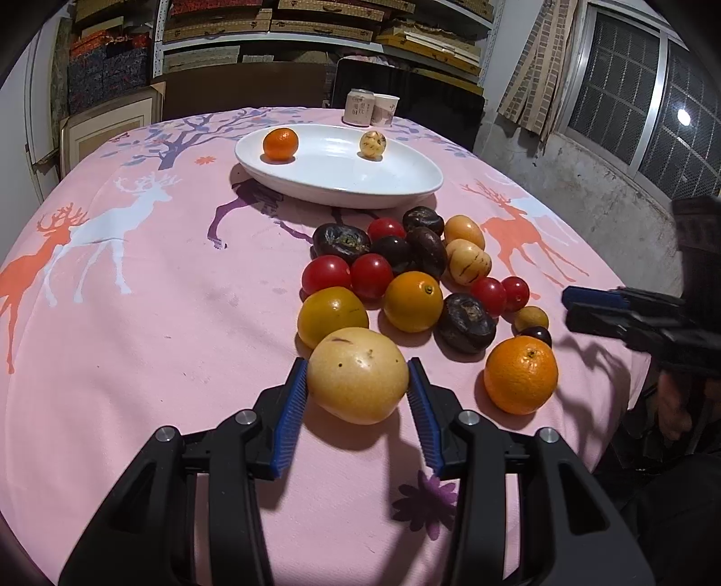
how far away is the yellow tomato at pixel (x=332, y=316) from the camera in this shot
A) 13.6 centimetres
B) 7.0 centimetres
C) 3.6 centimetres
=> A)
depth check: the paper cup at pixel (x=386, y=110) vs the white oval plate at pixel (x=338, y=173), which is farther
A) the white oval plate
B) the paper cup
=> B)
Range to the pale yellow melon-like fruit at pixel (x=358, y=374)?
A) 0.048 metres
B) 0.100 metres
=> B)
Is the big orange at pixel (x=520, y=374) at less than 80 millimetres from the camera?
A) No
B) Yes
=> A)
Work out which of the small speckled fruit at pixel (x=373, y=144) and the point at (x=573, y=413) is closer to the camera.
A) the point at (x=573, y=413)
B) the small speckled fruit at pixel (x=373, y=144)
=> A)
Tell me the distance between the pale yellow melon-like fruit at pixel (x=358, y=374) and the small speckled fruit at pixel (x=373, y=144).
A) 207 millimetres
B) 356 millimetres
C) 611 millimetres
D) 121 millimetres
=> B)
